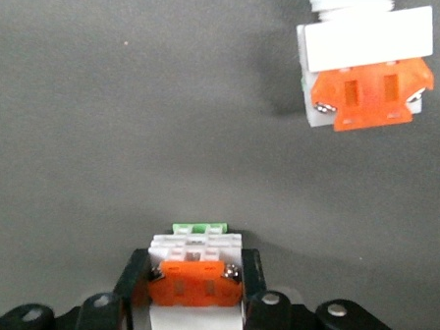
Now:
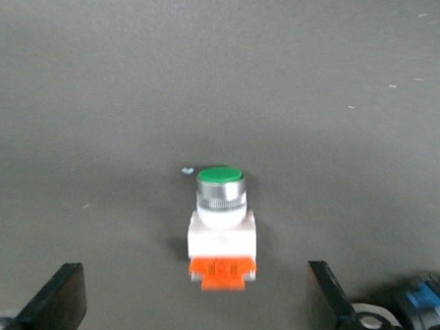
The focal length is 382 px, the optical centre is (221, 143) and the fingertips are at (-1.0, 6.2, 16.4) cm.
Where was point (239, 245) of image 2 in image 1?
[398, 38]
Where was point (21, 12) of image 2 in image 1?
out of view
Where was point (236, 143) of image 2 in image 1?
out of view
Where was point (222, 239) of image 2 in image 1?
[367, 30]
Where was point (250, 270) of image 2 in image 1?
[423, 87]
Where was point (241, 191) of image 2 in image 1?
out of view
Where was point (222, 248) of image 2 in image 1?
[367, 51]
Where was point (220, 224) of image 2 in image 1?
[359, 5]
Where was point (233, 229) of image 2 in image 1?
[384, 11]
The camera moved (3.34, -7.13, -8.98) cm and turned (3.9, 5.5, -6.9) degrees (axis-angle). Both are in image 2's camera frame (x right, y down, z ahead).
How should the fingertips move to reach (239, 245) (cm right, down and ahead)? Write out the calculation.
Same point in image 1: (398, 38)
Lens distortion: small
Without the rotation = (398, 38) rotated by (-3.9, -5.5, 6.9) degrees = (362, 88)
Parallax in y = 88 - 245 = -157 px
Pixels from centre = 88 - 143 = -55 px
Depth = (focal length * move down - pixels from centre * move ahead) / parallax = (382 * (-7.13) - (-55) * (-8.98)) / (-157) = (-2723.66 - 493.9) / (-157) = -3217.56 / (-157) = 20.5 cm
Right of the camera = (x - centre x) * depth / focal length = (239 - 221) * 20.5 / 382 = 1.0 cm
Down from the camera = (y - centre y) * depth / focal length = (245 - 143) * 20.5 / 382 = 5.5 cm
Offset = (right, down, depth) - fingertips = (1.0, 5.5, 20.5) - (-1.0, 6.2, 16.4) = (2.0, -0.7, 4.1) cm
Between the fingers? no
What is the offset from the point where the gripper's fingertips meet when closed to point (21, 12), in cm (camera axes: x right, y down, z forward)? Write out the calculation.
Same point in image 1: out of view, so can't triangulate
Depth by eye: about 20.5 cm
Right of the camera: about -10.9 cm
Down from the camera: about -7.1 cm
Offset = (right, down, depth) - fingertips = (-10.9, -7.1, 20.5) - (-1.0, 6.2, 16.4) = (-9.9, -13.3, 4.1) cm
Between the fingers? no
